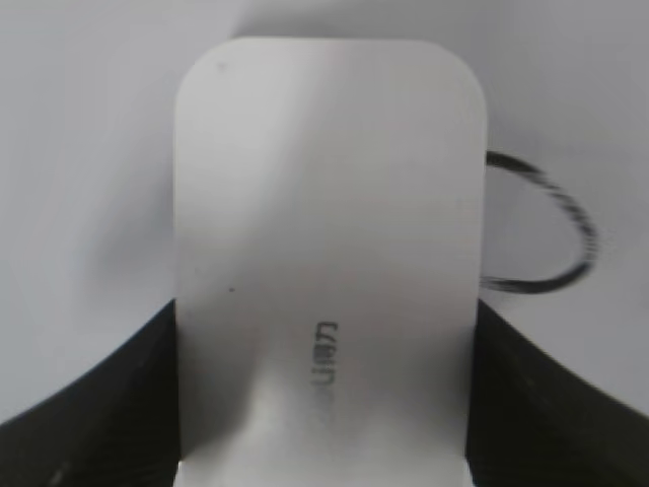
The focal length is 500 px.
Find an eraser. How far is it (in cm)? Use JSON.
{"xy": [325, 203], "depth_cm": 9.4}
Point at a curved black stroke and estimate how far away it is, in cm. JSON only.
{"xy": [572, 277], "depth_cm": 13.4}
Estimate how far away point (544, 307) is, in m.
0.14
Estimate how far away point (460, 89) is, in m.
0.09
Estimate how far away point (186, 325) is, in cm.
10.0
